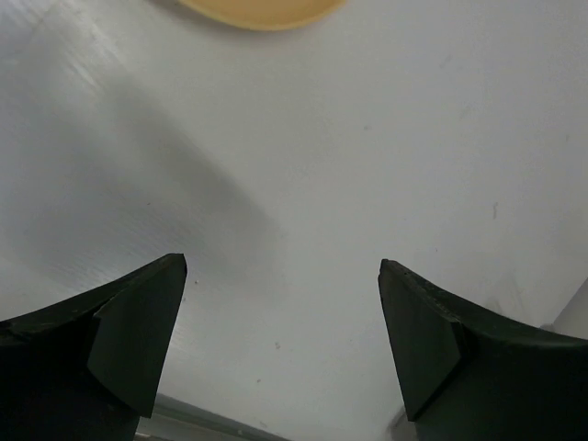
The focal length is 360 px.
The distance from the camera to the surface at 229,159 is 24.0 cm.
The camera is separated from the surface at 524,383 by 5.5 cm.
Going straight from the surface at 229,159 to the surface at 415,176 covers 19.9 cm.
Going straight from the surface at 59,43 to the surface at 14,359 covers 16.6 cm.
